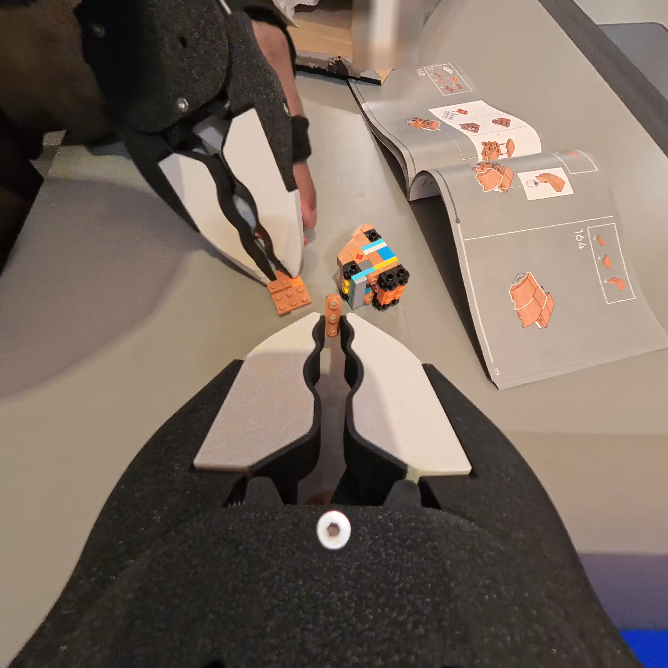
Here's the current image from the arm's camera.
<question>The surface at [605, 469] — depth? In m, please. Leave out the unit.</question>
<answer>0.158</answer>
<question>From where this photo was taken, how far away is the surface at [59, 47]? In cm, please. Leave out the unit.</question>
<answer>21.3</answer>
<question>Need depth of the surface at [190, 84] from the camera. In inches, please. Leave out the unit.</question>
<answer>5.3</answer>
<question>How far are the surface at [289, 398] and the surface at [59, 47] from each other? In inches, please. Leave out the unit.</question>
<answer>13.2</answer>
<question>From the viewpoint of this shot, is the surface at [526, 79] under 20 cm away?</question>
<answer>nope</answer>
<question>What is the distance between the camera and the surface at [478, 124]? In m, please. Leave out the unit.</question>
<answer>0.253</answer>
